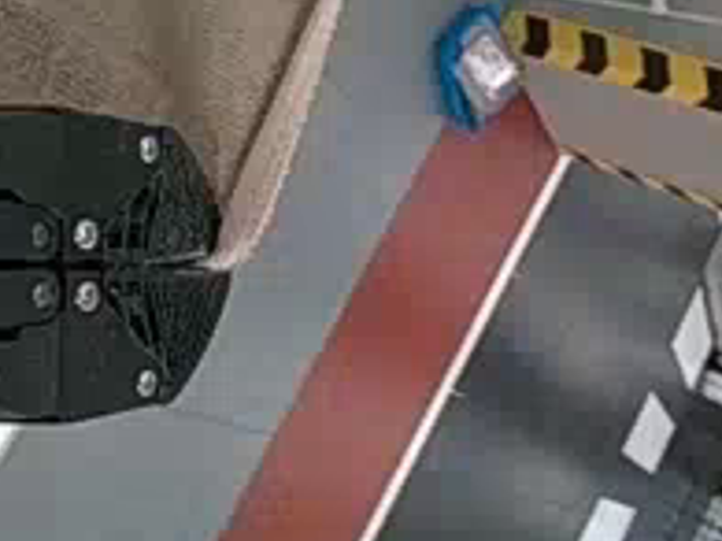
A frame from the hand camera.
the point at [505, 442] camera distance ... 3.84 m
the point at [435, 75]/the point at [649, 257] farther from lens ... the point at [649, 257]
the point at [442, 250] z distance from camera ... 2.61 m
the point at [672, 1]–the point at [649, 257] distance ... 2.95 m
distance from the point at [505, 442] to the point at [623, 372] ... 1.84 m
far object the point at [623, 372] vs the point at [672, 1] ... the point at [623, 372]
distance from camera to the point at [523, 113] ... 2.70 m
